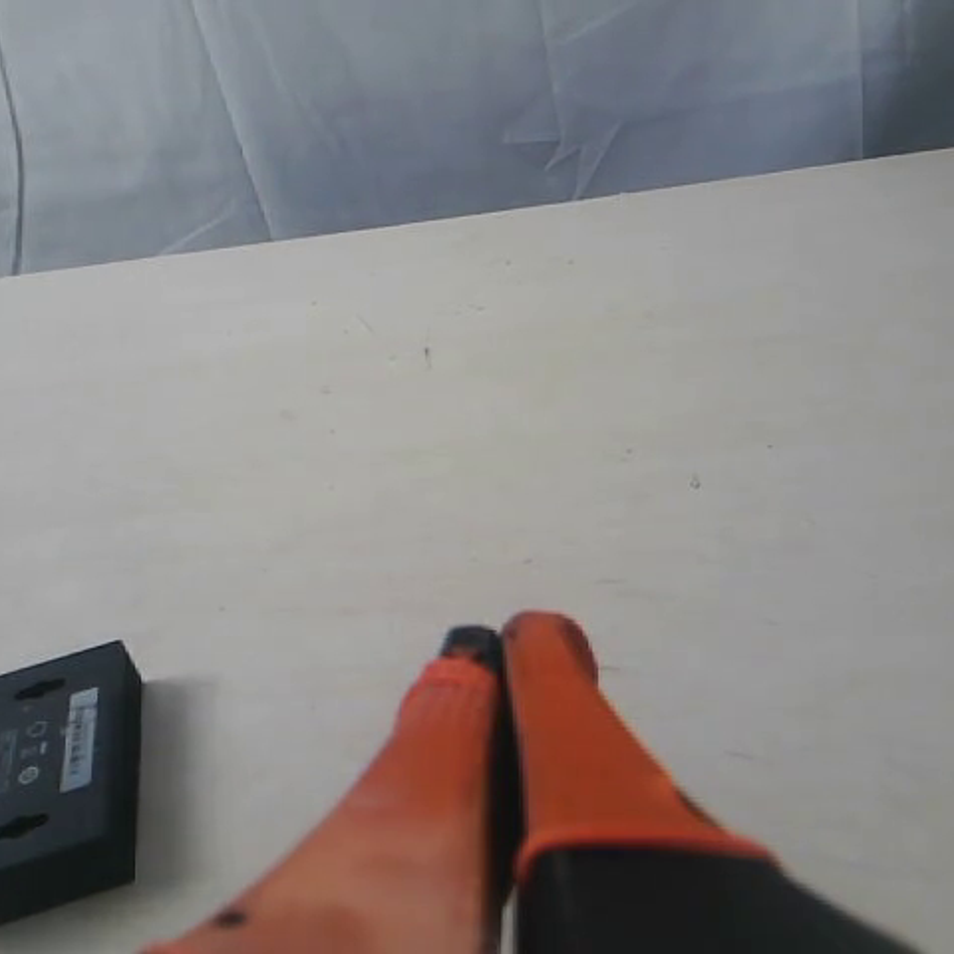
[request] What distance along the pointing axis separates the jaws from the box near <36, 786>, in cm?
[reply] The box near <36, 786>: 14.7 centimetres.
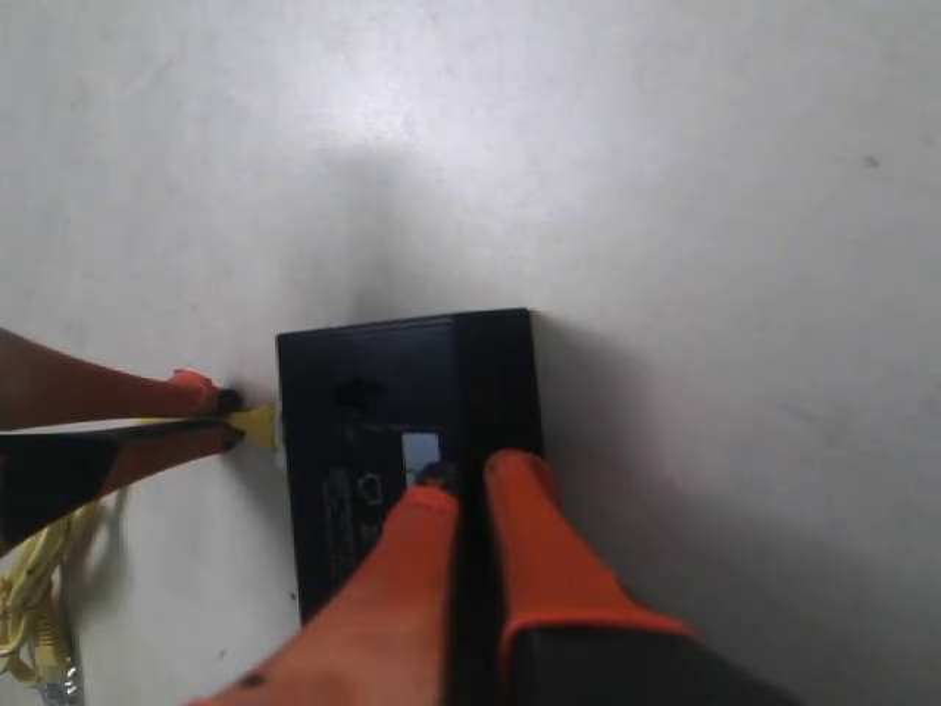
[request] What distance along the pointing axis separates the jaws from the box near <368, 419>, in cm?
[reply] The box near <368, 419>: 1.2 centimetres.
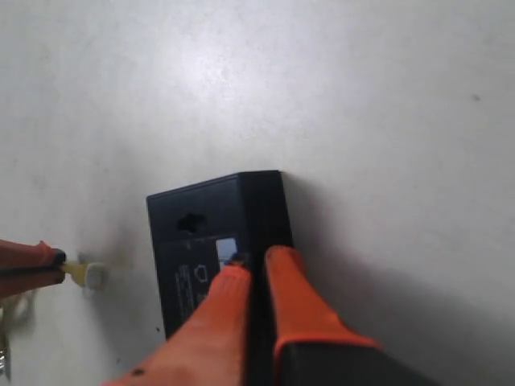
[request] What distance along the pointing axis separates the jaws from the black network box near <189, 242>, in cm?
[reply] The black network box near <189, 242>: 1.4 centimetres.
